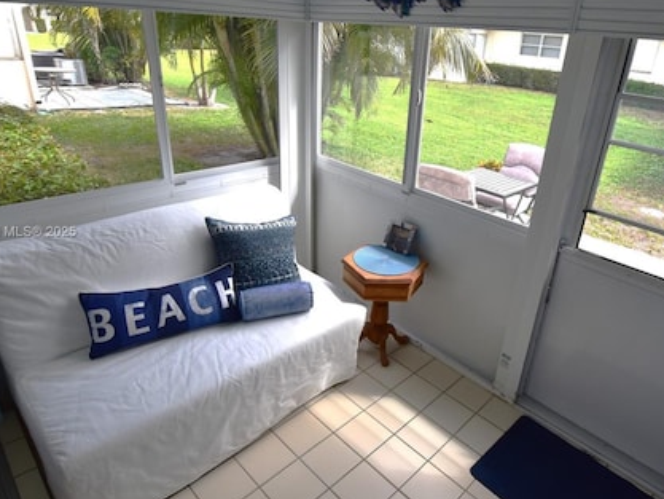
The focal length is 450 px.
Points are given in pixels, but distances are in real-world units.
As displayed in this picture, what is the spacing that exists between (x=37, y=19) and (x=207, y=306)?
60.3 inches

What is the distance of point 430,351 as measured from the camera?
2881mm

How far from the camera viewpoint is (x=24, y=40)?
2.19 metres

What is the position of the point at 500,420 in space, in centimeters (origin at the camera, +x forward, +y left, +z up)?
(239, -93, -93)

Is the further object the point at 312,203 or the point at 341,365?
the point at 312,203

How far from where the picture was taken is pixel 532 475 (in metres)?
2.08

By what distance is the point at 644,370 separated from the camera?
193 cm

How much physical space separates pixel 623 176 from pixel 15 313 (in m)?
2.70

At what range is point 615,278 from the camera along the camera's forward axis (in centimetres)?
192

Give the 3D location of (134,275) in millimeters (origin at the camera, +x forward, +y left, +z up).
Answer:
(2368, 965, -121)

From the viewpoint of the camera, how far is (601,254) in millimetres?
1984

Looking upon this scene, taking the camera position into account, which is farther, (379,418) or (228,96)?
(228,96)

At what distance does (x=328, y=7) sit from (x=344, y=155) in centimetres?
93

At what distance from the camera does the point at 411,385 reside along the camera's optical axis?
2645mm

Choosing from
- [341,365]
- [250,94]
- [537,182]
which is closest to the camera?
[537,182]

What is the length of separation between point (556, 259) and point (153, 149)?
2.29m

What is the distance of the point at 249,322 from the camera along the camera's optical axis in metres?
2.39

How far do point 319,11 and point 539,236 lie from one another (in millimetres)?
1854

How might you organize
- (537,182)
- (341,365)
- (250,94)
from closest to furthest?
(537,182), (341,365), (250,94)

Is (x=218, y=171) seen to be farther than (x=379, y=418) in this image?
Yes

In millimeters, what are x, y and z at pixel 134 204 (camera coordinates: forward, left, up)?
(2678, 1099, 260)

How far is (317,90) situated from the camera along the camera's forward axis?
10.00 feet

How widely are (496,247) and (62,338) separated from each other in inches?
83.4
